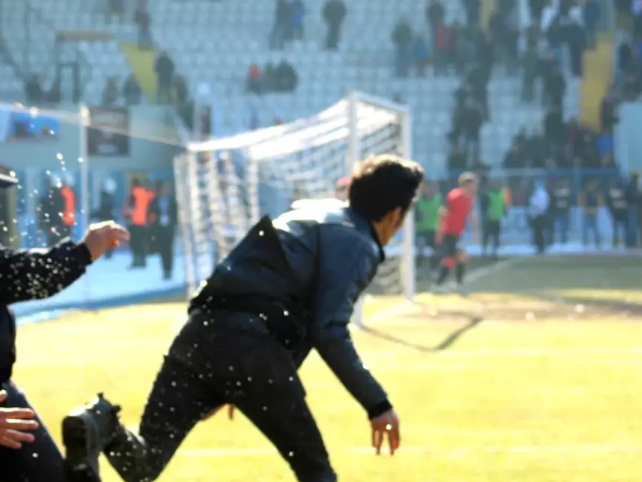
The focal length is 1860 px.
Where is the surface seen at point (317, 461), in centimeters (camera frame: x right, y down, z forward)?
(-1, 76, 645)

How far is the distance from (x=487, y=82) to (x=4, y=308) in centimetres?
4062

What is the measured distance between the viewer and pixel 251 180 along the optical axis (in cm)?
2856

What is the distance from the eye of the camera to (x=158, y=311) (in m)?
24.4

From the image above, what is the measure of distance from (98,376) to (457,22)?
32962 millimetres

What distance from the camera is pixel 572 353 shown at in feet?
54.7

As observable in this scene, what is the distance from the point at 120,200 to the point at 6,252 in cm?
2978

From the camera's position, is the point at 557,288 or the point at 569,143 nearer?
the point at 557,288

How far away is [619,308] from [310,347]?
16.9 meters

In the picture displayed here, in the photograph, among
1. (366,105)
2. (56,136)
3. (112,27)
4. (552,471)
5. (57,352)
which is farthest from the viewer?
(112,27)

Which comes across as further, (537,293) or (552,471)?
(537,293)

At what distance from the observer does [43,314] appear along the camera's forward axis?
23423 mm

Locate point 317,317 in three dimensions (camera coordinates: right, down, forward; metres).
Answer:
(-0.01, 0.26, 6.24)

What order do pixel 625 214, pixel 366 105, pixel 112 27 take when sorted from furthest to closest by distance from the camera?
pixel 112 27
pixel 625 214
pixel 366 105

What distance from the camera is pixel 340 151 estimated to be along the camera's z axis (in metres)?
31.5

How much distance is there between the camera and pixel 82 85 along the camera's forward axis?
4240 centimetres

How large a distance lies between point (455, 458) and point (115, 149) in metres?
26.5

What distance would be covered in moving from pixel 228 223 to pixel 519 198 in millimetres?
14163

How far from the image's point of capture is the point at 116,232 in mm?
5759

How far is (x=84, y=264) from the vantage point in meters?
5.66

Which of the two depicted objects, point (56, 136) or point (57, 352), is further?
point (56, 136)

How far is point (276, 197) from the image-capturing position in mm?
32772

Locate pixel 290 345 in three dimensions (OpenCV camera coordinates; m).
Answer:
(-0.10, 0.36, 6.44)
